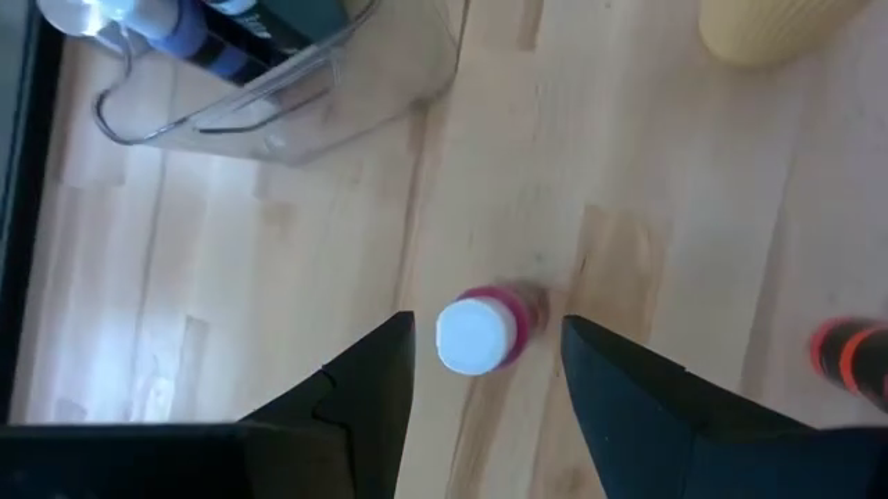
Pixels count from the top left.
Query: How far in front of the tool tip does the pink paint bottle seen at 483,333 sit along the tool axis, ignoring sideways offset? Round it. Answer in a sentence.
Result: To be level with the pink paint bottle seen at 483,333, the gripper must still advance 4 centimeters.
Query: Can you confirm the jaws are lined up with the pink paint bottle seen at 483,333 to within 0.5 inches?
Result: Nope
